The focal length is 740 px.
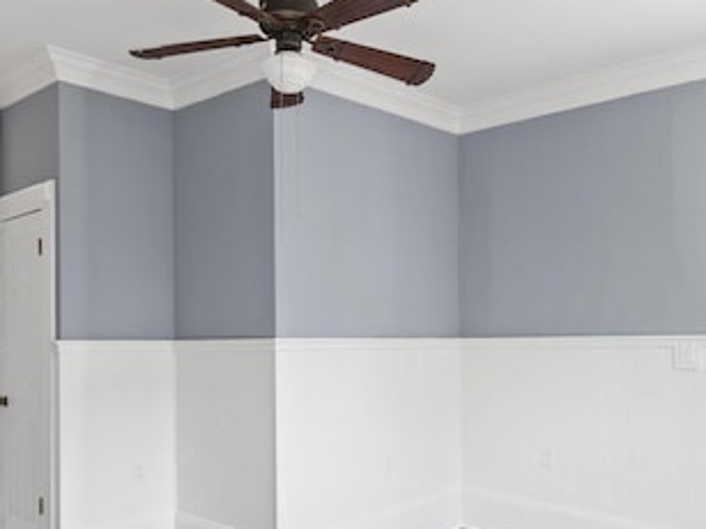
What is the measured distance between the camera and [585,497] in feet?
13.5

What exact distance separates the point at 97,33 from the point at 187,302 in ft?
4.82

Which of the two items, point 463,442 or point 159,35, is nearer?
point 159,35

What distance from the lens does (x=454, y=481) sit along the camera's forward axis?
4.75 metres

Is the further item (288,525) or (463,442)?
(463,442)

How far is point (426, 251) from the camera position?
4749mm

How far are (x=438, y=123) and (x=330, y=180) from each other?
1084 millimetres

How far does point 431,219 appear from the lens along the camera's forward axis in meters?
4.81

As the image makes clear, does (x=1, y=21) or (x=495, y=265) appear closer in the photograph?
(x=1, y=21)

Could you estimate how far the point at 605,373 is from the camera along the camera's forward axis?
13.5ft

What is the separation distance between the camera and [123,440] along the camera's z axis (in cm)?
416

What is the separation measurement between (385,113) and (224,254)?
1.29 meters

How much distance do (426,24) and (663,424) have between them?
2406 mm

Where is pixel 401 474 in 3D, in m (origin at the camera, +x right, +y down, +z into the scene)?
(0.30, 1.29, 4.39)

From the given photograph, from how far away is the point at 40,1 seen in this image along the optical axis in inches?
136

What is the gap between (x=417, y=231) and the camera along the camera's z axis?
469cm

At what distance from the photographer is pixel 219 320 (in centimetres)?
415

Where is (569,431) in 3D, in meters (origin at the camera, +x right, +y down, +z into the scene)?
(1.29, 1.00, 4.25)

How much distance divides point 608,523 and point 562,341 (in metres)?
1.08

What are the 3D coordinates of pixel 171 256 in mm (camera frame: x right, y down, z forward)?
(-1067, -32, 4500)

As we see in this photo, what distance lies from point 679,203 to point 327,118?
196 centimetres
